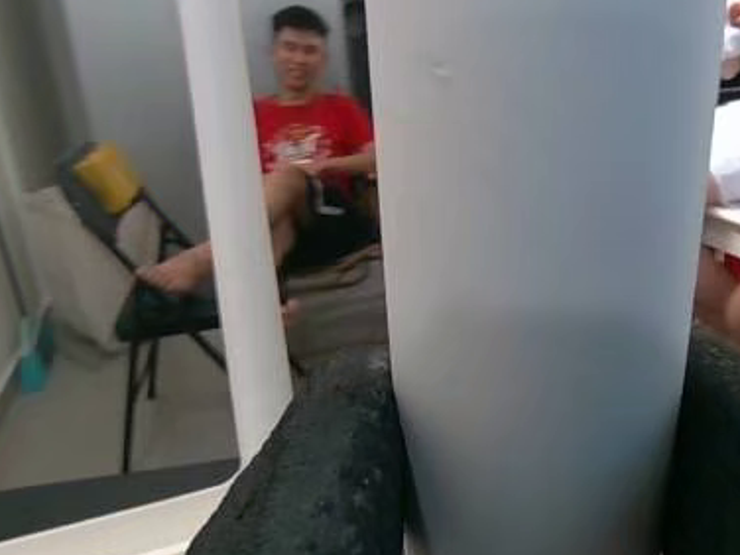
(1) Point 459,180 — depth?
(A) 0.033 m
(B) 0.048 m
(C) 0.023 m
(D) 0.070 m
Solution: (D)
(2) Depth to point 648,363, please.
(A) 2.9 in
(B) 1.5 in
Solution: (A)
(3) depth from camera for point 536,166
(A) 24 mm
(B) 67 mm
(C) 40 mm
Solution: (B)
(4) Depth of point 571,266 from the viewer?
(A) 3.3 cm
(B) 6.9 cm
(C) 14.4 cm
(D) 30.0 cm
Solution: (B)
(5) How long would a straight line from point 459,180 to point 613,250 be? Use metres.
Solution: 0.015 m
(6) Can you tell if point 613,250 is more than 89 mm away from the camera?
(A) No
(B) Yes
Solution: (A)
